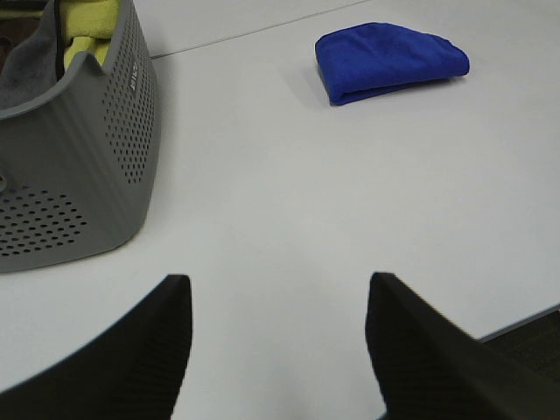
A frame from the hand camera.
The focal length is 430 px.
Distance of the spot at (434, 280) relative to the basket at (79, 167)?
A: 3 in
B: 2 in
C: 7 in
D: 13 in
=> D
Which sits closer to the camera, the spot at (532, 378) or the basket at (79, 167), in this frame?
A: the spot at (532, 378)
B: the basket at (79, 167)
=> A
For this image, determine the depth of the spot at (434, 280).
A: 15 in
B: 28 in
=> A
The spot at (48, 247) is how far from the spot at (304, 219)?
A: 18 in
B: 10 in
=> B
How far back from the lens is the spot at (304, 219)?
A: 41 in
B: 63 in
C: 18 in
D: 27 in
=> C
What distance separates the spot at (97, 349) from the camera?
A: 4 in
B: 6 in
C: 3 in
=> C
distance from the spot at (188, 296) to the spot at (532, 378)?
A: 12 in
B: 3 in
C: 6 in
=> B
